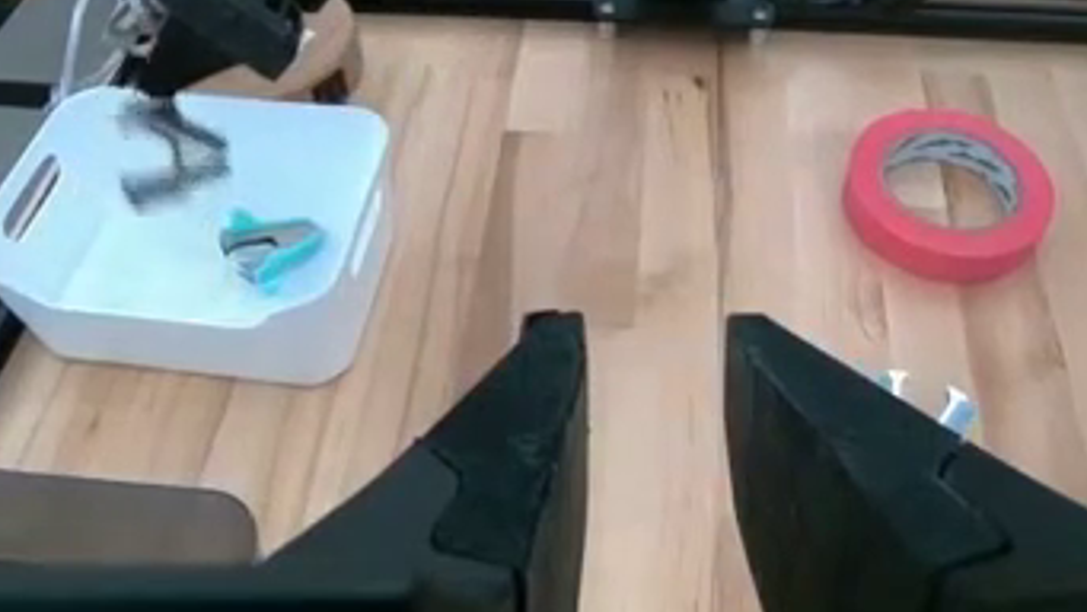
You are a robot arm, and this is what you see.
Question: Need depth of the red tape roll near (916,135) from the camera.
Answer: 0.641 meters

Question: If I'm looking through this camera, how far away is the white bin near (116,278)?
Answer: 0.586 meters

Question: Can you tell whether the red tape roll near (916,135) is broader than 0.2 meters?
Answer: No

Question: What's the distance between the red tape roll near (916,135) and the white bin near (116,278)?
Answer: 0.484 meters

